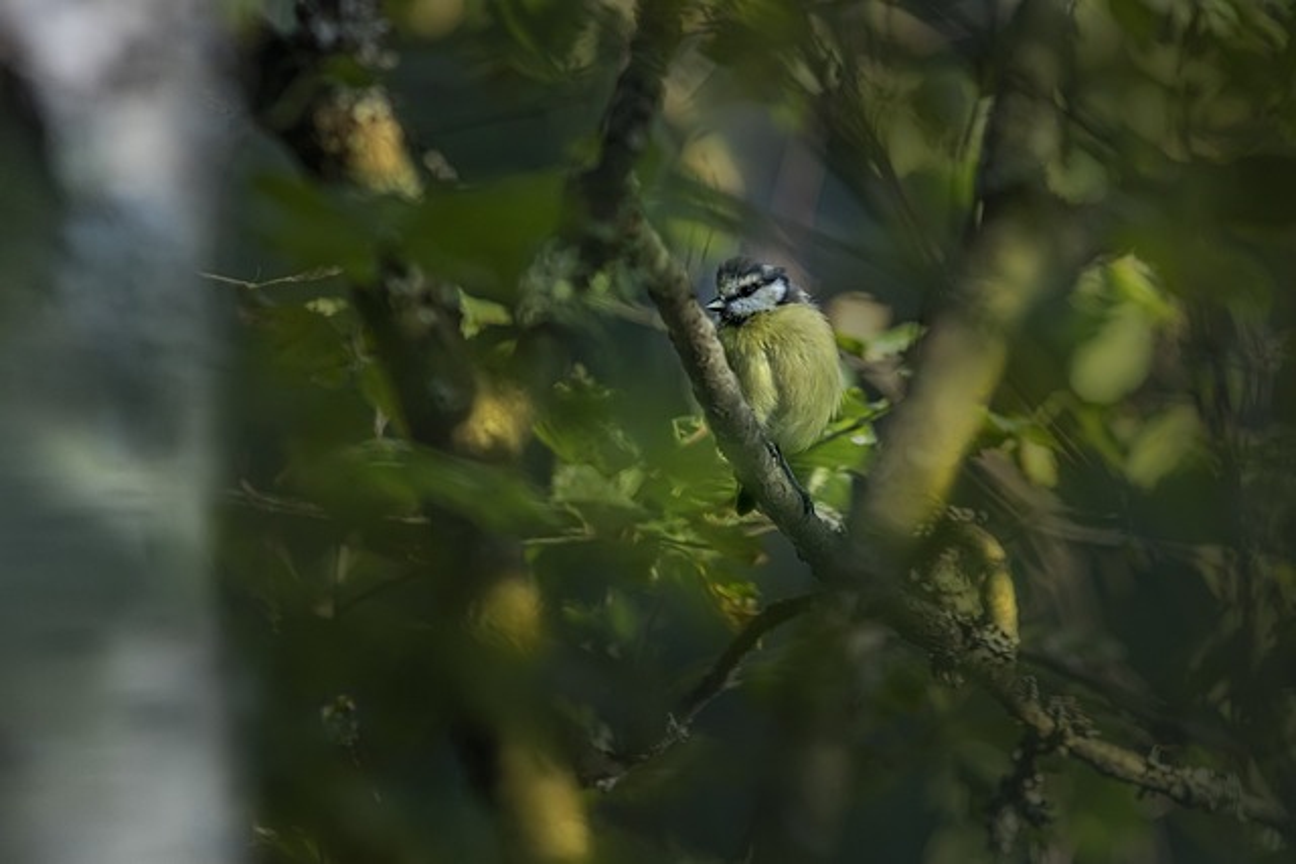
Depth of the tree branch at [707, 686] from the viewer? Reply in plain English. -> That's 4.0 feet.
